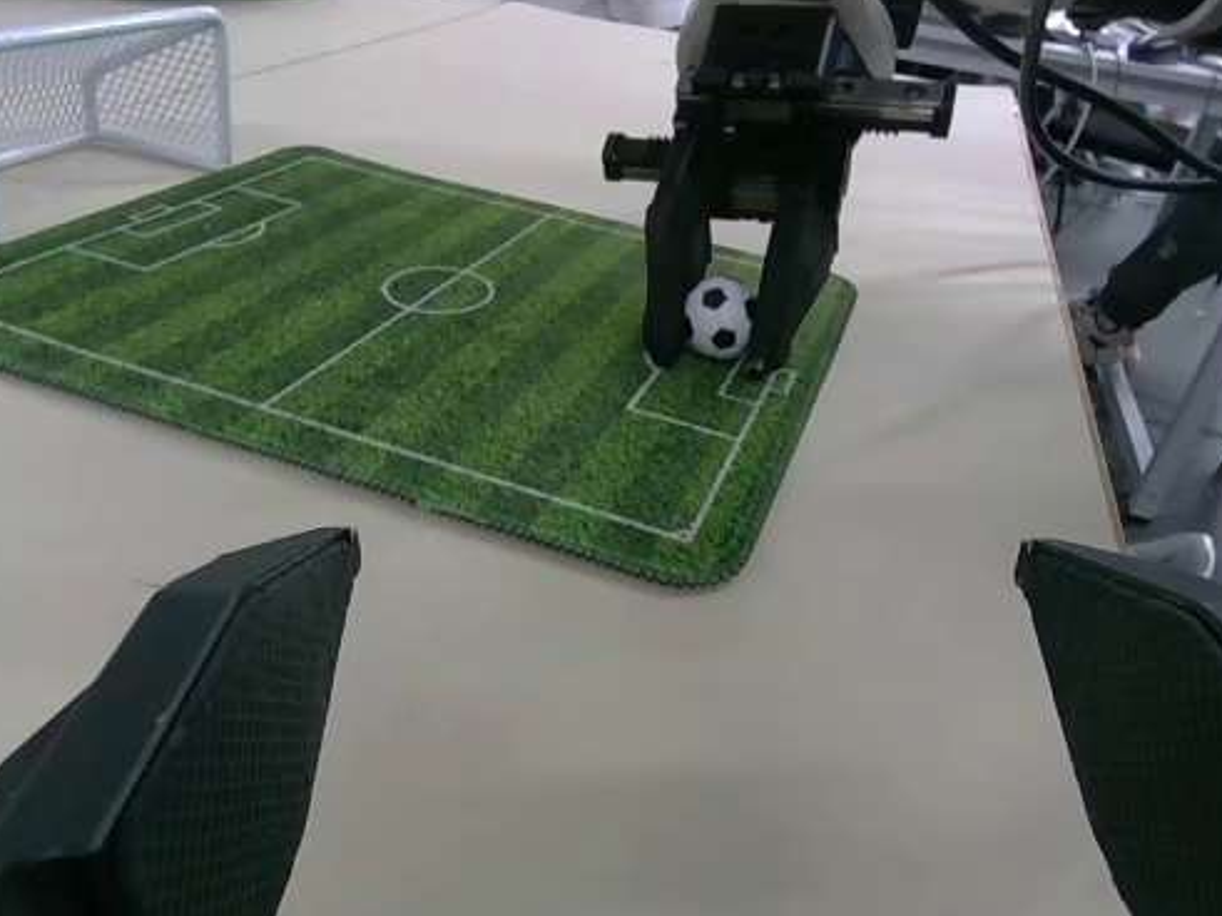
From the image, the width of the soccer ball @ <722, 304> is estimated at 1.8cm.
